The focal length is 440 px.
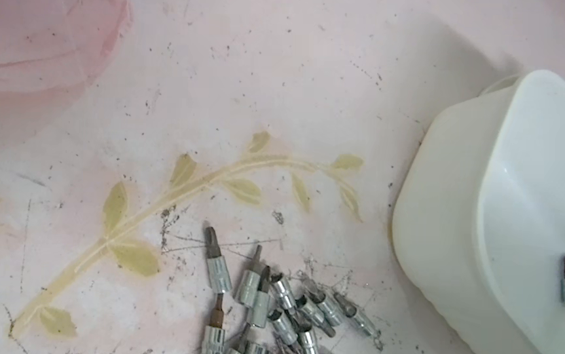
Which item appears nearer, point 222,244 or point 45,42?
point 45,42

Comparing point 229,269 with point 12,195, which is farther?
point 229,269

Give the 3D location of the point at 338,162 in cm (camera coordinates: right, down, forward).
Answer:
(3.2, -1.0, 32.3)

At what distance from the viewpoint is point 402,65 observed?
0.378 m

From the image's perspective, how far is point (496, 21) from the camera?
47.0cm

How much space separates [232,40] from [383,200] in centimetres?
15.3

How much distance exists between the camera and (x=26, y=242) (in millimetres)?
182

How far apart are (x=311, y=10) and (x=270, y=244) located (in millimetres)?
152

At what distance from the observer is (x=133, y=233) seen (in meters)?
0.219

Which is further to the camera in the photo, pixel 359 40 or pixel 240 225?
pixel 359 40

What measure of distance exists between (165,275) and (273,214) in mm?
81

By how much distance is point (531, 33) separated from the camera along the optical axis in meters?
0.505

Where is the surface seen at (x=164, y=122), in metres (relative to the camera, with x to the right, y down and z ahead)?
(-0.065, -0.028, 0.237)

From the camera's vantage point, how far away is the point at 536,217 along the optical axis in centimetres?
46.4

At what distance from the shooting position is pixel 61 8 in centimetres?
20.2

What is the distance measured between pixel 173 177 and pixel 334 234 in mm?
123

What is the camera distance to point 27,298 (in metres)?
0.180

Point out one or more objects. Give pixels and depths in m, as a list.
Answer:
- white storage box (428,225): 0.320 m
